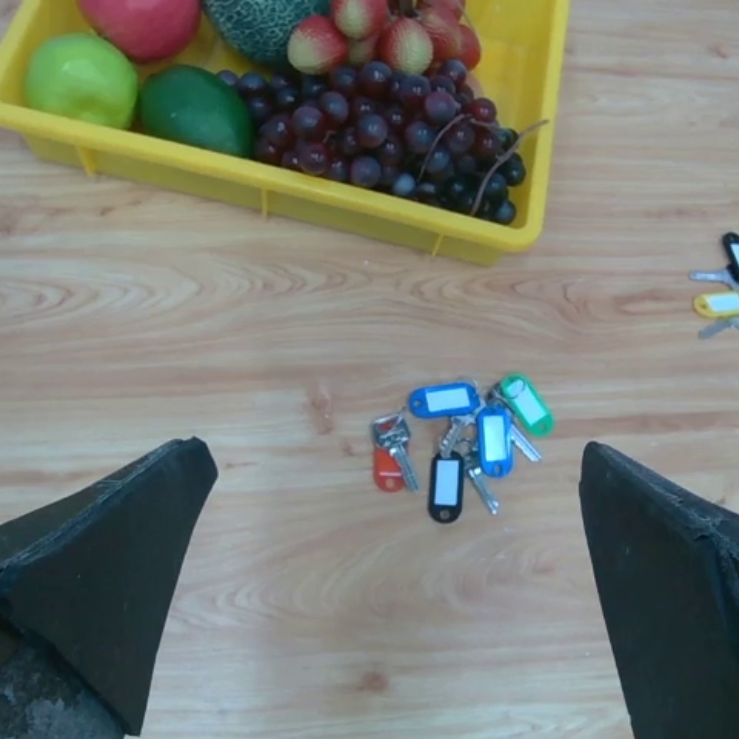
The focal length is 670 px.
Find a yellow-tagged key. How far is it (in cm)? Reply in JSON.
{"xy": [728, 304], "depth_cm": 51.6}
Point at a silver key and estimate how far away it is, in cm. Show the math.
Location: (388, 427)
Edges: (386, 418), (406, 487)
Apparent size = sqrt((406 - 386)^2 + (487 - 418)^2) = 72 px
True size: about 4.8 cm
Distance = focal length * true size / apparent size = 670 * 4.8 / 72 = 44.7 cm
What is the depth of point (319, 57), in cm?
43.3
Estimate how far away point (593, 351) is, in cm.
48.9
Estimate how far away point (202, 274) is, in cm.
46.3
